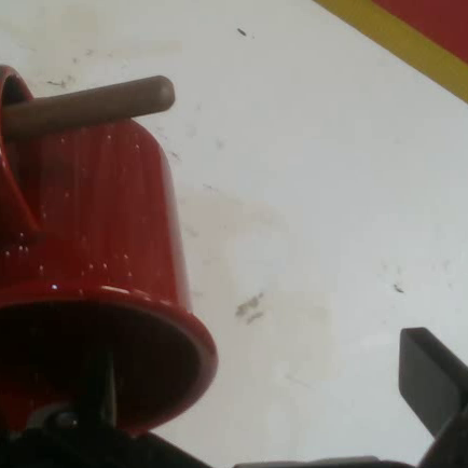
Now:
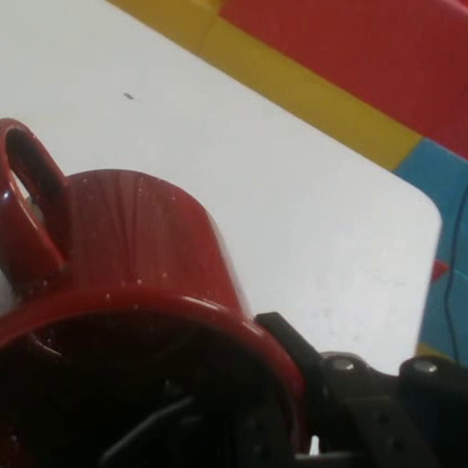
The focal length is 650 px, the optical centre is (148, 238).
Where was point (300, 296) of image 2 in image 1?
[410, 247]
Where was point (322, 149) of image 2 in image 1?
[437, 103]
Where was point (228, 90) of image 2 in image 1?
[342, 35]
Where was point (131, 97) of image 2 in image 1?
[243, 33]
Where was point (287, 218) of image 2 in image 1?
[399, 169]
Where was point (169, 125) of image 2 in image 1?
[282, 65]
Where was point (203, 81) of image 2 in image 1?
[317, 24]
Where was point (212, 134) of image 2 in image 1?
[325, 78]
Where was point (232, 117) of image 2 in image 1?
[345, 62]
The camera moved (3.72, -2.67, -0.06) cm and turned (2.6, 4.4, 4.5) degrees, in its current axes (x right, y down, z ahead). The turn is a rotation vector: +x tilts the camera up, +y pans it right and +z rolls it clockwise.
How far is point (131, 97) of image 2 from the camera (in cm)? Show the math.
In image 1: (243, 33)
Lens distortion: small
Corrected for the turn = (243, 33) rotated by (-2.6, -4.4, -4.5) degrees = (177, 62)
Disparity in x = 177 - 131 = 46 px
Pixels from centre = 177 - 148 = 29 px
Depth = (focal length · move right - pixels from centre · move ahead) / disparity = (650 · 3.72 - 29 · (-0.06)) / 46 = (2418 - (-1.74)) / 46 = 2419.74 / 46 = 52.6 cm
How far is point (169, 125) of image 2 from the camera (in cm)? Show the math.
In image 1: (282, 65)
Lens distortion: small
Corrected for the turn = (282, 65) rotated by (-2.6, -4.4, -4.5) degrees = (217, 90)
Disparity in x = 217 - 169 = 48 px
Pixels from centre = 217 - 148 = 69 px
Depth = (focal length · move right - pixels from centre · move ahead) / disparity = (650 · 3.72 - 69 · (-0.06)) / 48 = (2418 - (-4.14)) / 48 = 2422.14 / 48 = 50.5 cm
